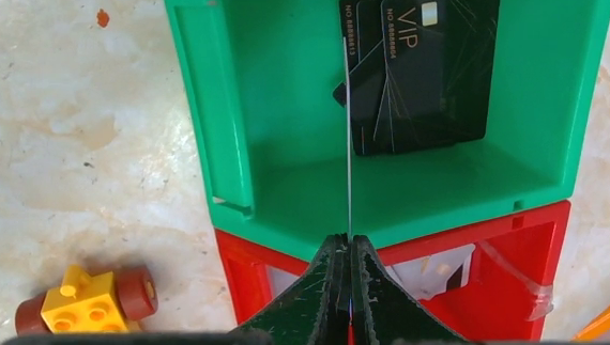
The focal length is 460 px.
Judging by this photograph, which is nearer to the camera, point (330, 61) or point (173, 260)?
point (330, 61)

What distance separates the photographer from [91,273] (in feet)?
0.88

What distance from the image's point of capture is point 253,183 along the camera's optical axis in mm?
218

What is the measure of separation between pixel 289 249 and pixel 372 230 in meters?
0.04

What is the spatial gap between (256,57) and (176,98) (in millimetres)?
45

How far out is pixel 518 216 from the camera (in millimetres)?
222

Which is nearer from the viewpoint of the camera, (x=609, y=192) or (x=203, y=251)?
(x=203, y=251)

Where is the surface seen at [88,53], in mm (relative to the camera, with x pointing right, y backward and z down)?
(-96, -221, -53)

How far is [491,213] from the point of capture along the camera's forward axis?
21.7 cm

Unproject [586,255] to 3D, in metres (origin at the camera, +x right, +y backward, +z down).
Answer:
(0.247, -0.376, 0.073)

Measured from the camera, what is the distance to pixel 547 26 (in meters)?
0.21

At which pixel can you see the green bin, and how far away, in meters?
(228, 123), 0.202 meters

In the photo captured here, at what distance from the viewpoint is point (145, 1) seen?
0.22 metres

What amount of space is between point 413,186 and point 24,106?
0.19 m

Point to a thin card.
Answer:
[349,134]

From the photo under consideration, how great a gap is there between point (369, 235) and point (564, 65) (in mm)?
122

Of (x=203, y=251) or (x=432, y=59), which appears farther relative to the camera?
(x=203, y=251)

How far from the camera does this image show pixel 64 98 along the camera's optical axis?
0.23 meters

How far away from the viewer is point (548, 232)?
237 mm
